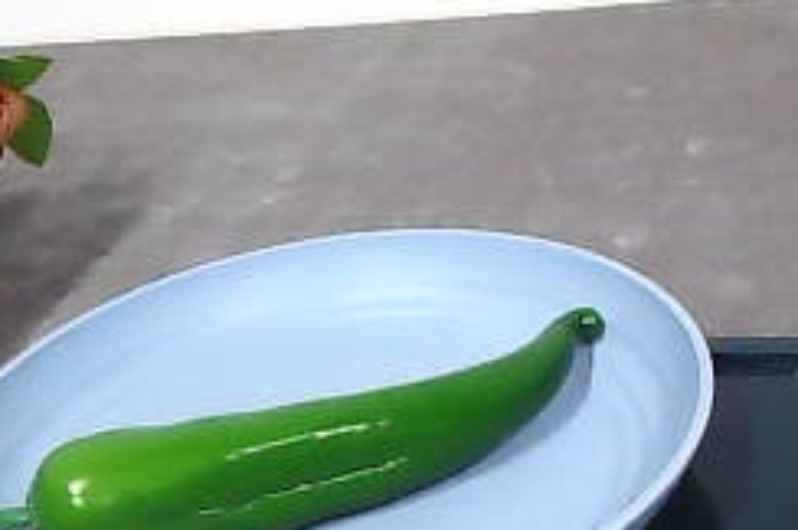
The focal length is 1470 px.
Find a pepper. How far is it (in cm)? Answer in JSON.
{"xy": [168, 489], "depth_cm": 35.2}
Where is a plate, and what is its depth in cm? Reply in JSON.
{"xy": [328, 315], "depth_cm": 45.1}
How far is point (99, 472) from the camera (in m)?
0.35
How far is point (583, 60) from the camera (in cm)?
66.9
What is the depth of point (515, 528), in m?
0.36
